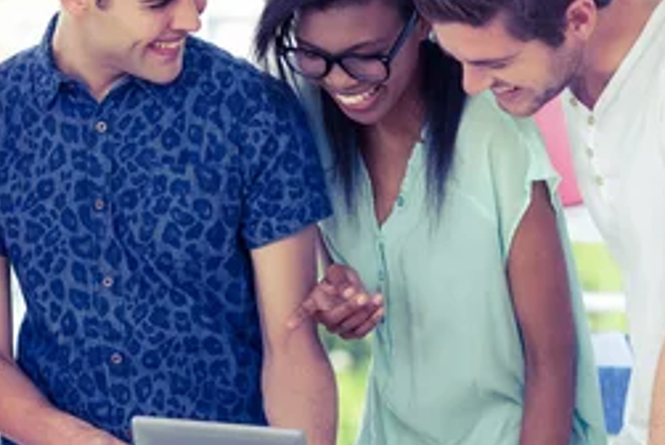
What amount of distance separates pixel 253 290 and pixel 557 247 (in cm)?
36

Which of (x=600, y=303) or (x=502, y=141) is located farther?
(x=600, y=303)

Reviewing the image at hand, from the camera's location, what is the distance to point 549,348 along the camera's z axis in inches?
115

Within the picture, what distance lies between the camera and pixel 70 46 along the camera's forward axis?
2.99 metres

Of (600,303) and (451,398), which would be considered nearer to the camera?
(451,398)

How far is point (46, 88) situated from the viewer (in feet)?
9.78

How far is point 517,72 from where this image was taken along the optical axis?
266 centimetres

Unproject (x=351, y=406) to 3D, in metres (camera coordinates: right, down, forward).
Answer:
(0.06, 0.59, 8.19)

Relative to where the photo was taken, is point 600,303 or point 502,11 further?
point 600,303

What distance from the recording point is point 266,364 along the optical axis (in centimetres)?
298

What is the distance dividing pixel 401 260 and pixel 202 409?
0.29 meters

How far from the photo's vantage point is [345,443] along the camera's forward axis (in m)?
8.09

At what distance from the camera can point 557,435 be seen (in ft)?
9.62

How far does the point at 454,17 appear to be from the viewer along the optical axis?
264 cm

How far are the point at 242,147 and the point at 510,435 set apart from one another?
1.51ft

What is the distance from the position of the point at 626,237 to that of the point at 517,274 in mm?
258

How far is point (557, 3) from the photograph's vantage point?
2.62 metres

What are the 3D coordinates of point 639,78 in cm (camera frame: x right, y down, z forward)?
(32, -15, 264)

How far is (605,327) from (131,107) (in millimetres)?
4769

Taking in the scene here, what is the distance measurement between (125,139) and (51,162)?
0.09m

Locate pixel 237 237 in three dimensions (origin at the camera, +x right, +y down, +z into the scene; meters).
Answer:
(-0.11, 0.02, 2.96)
